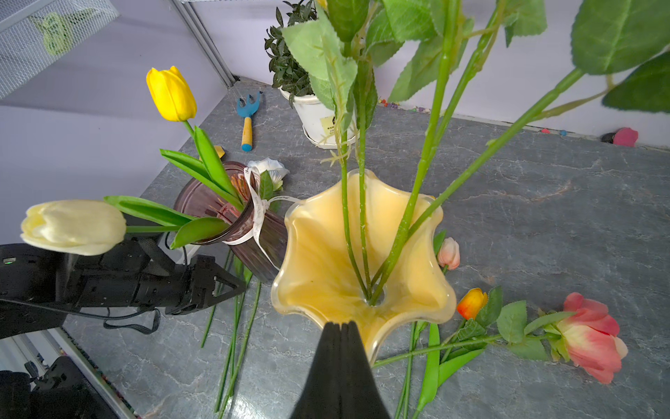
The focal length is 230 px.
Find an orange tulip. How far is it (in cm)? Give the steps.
Pixel: (471, 303)
Opposite edges: (462, 316), (482, 291)
Size in the image = √((482 − 462)² + (316 − 291)²) = 32 px
Actual size ≈ 4.2 cm
Distance = focal length × actual size ÷ size in the image = 230 × 4.2 ÷ 32 = 30.2 cm
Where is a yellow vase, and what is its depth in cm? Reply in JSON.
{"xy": [319, 261], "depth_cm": 23.5}
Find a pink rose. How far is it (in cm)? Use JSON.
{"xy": [590, 337], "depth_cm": 27.1}
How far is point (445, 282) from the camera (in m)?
0.162
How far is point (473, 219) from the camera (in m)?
0.407
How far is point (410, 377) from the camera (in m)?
0.321
